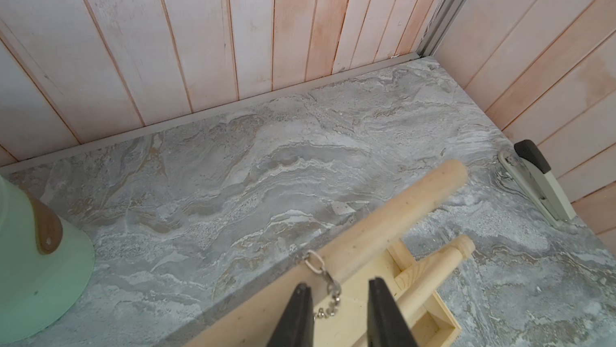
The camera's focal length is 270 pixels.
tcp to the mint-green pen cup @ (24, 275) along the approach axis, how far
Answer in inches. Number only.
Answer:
3.2
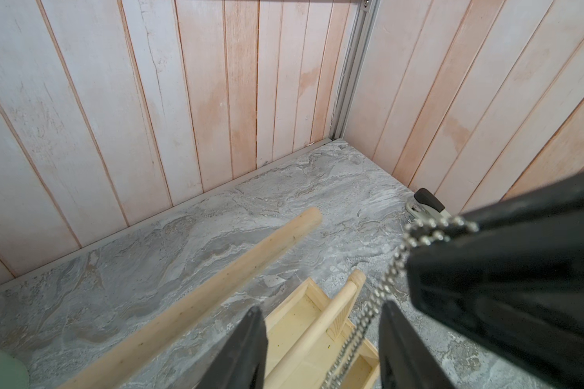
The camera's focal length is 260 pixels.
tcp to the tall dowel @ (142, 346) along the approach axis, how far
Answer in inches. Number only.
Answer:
1.0
